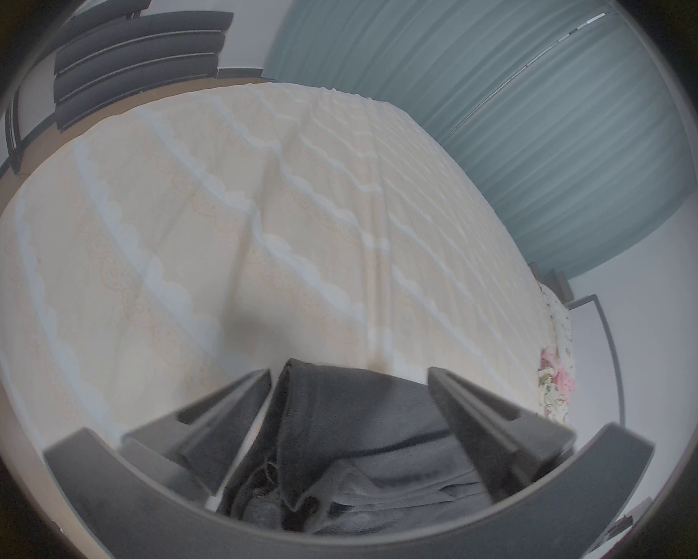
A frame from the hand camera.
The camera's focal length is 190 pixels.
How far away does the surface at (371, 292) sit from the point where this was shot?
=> Approximately 15.7 centimetres.
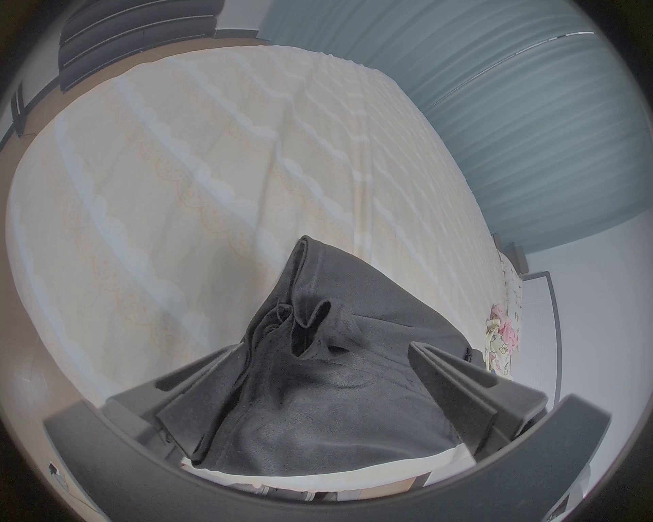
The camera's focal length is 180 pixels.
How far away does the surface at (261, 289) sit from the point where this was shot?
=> Approximately 11.7 centimetres.
